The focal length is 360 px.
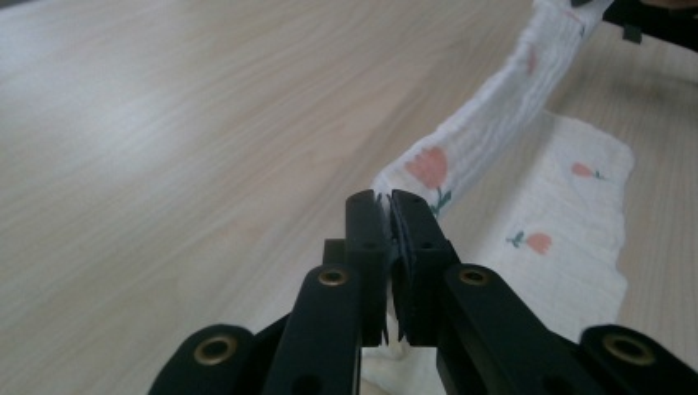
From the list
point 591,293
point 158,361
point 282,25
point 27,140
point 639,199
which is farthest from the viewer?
point 282,25

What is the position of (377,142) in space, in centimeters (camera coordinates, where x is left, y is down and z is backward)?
(-2.2, -4.2, -27.4)

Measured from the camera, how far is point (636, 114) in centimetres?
33.4

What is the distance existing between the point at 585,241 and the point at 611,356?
0.706 ft

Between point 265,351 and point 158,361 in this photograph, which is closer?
point 265,351

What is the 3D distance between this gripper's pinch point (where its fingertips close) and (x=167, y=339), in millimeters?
129

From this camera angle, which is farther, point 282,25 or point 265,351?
point 282,25

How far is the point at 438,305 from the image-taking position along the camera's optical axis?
2.94 inches

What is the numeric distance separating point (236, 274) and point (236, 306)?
0.74 inches

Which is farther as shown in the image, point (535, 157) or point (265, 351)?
point (535, 157)

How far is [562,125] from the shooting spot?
12.21 inches

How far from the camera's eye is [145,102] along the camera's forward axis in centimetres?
27.4

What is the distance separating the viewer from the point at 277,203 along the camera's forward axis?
0.749 feet

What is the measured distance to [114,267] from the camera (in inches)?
7.53

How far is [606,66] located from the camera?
385 mm

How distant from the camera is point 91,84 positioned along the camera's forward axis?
28.1 cm

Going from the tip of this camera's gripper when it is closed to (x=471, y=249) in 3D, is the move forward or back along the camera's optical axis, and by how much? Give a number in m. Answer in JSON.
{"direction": "forward", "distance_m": 0.108}

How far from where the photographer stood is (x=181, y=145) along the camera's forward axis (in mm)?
250

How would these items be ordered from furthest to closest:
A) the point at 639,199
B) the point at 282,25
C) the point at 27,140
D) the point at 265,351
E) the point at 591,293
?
the point at 282,25 → the point at 639,199 → the point at 27,140 → the point at 591,293 → the point at 265,351

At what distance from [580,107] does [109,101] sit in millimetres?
403

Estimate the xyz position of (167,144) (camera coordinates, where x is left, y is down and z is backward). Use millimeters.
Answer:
(128, -38, -250)

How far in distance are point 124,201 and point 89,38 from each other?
20.3cm

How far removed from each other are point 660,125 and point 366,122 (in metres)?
0.28

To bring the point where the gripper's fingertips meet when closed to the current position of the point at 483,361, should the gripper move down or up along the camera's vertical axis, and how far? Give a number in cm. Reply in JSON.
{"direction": "down", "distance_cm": 1.7}

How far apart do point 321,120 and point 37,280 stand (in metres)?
0.20

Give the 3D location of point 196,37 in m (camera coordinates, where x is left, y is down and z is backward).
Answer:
(0.146, -0.154, -0.339)

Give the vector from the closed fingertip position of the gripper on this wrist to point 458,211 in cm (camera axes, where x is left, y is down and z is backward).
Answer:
(-6.3, 0.2, -12.6)
